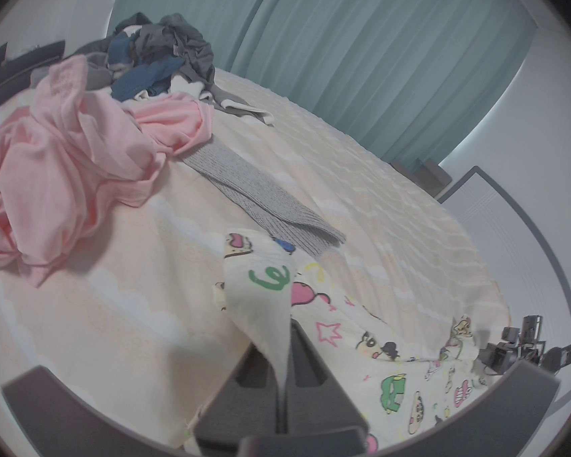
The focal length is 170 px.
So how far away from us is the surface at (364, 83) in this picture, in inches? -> 33.8 inches
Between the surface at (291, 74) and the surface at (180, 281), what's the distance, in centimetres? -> 130.4 centimetres
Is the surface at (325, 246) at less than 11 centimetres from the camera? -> No
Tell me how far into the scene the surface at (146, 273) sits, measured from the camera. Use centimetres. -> 9.7 centimetres
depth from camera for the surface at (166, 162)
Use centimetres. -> 16.1 centimetres
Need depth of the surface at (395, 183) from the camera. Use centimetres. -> 64.9 centimetres
